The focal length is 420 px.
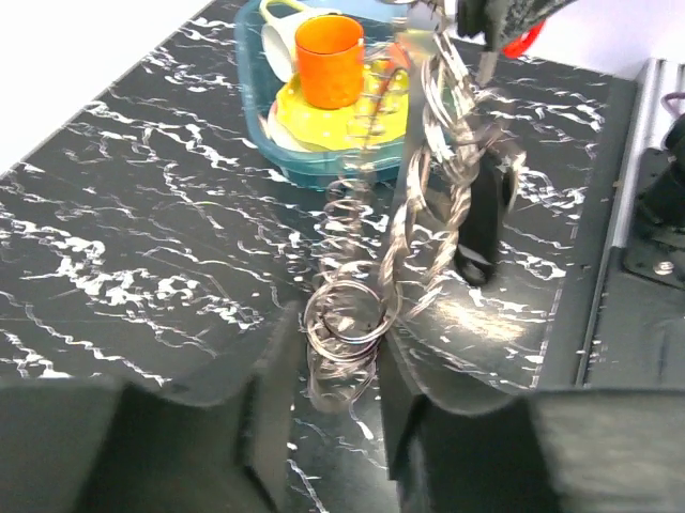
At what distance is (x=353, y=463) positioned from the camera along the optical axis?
1.177 feet

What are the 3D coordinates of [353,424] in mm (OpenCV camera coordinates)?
(9, 148, 375)

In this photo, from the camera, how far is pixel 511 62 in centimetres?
64.3

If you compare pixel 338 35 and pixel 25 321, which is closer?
pixel 25 321

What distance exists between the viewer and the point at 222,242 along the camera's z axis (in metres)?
0.485

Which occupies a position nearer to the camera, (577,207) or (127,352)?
(127,352)

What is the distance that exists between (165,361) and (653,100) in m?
0.715

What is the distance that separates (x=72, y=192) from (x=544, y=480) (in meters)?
0.628

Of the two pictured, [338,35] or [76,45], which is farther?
[76,45]

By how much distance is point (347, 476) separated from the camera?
0.353m

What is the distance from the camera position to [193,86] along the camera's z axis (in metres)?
0.641

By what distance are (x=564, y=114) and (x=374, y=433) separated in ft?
1.640

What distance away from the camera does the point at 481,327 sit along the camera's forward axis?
41.9 centimetres

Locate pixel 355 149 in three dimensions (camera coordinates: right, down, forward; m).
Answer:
(0.013, -0.122, 0.456)

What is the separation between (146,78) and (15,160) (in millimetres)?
224

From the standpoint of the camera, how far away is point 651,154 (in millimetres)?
522

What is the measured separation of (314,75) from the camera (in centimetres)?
52.6

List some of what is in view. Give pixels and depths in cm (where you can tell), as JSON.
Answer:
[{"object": "translucent teal tray", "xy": [248, 64], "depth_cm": 53.0}, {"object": "keyring", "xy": [345, 316]}, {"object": "orange cup", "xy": [330, 62], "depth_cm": 50.1}]
